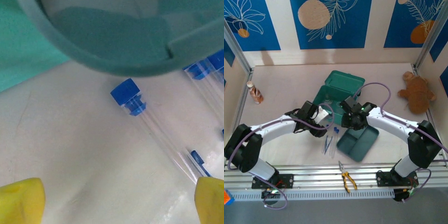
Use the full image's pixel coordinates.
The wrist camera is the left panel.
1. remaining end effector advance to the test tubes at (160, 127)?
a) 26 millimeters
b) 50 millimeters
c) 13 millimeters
b
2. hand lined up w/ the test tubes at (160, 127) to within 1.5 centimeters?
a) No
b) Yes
a
